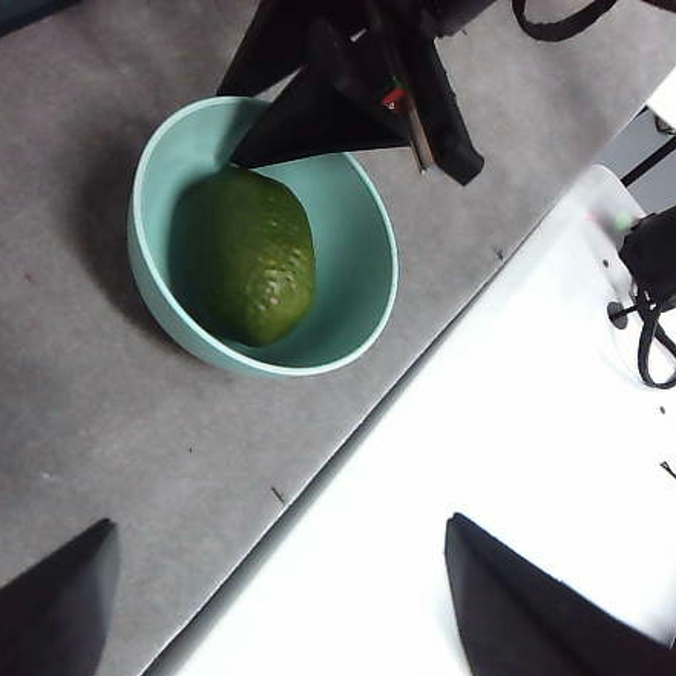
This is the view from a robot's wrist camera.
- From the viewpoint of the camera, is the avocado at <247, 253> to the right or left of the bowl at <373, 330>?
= left
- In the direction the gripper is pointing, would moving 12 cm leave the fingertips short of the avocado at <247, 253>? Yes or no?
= Yes
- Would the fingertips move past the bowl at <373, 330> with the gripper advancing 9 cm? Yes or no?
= No
